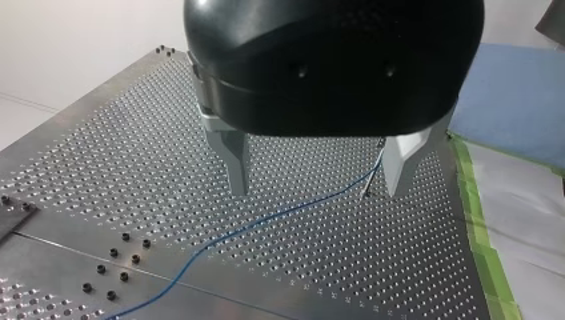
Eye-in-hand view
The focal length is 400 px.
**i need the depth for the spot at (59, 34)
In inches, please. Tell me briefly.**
Around 65.9 in.

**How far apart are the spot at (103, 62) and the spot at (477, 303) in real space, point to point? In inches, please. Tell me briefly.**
That's roughly 65.5 in.

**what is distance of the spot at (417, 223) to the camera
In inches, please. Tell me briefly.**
About 29.0 in from the camera.

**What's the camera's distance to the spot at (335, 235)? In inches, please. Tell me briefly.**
Maybe 25.9 in.

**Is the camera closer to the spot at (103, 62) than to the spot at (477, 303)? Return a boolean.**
false

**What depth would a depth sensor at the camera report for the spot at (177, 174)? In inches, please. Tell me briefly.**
About 27.2 in from the camera.

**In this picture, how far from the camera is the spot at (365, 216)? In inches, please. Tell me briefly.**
About 28.2 in.

